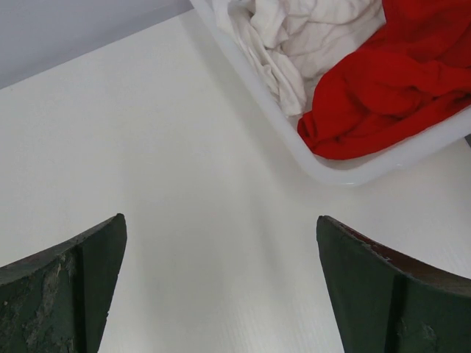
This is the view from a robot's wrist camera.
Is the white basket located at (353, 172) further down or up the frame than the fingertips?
In the frame, the white basket located at (353, 172) appears further up.
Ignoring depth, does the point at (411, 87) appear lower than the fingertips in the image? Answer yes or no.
No.
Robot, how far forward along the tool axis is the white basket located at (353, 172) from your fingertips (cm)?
Depth-wise, along the approach, the white basket located at (353, 172) lies in front of the fingers by 8.3 cm.
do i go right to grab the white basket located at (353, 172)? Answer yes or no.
Yes
